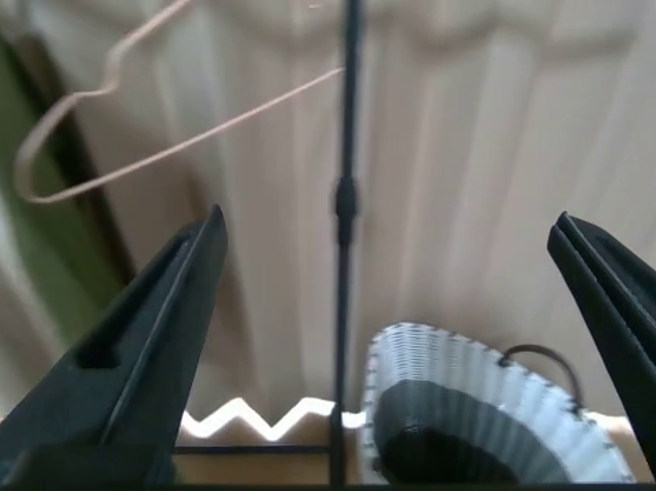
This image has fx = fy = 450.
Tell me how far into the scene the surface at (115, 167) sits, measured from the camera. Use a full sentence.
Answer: From where the picture was taken, the surface at (115, 167) is about 73.3 cm away.
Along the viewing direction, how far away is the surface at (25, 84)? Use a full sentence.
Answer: In camera coordinates, the surface at (25, 84) has a depth of 64.0 cm.
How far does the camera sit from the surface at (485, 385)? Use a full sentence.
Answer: From the lens, the surface at (485, 385) is about 84.8 cm away.
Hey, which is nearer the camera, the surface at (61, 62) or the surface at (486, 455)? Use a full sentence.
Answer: Between the surface at (61, 62) and the surface at (486, 455), the lens is nearest to the surface at (61, 62).
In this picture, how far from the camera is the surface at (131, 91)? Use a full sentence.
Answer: From where the picture was taken, the surface at (131, 91) is about 63.6 cm away.
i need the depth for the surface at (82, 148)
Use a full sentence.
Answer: Seen from the camera, the surface at (82, 148) lies at a depth of 71.4 cm.
